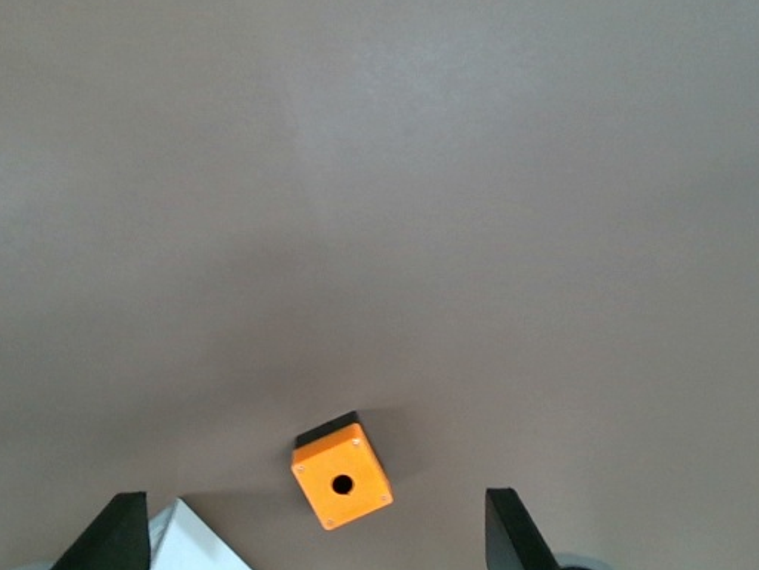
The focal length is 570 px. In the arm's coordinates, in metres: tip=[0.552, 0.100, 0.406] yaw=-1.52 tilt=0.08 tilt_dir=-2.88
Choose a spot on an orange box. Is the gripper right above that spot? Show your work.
Orange box: at (338, 468)
Going straight down, the gripper lands at: (333, 272)
Gap right in the image ≈ 0.002 m
Gap up in the image ≈ -0.178 m
Image right, in the arm's axes = (cos(yaw), sin(yaw)) = (cos(-1.52), sin(-1.52)) = (0.051, -0.999)
Image up, in the arm's axes = (-sin(yaw), cos(yaw)) = (0.999, 0.051)
Move = gap right × image right + gap up × image up = 0.002 × (0.051, -0.999) + (-0.178) × (0.999, 0.051) = (-0.178, -0.011) m
Target = tip + move = (0.552, 0.100) + (-0.178, -0.011) = (0.374, 0.089) m
Length of the move = √((-0.178)² + (-0.011)²) = 0.178 m
Lined up (within 0.02 m)? 0.178 ≥ 0.02, so no
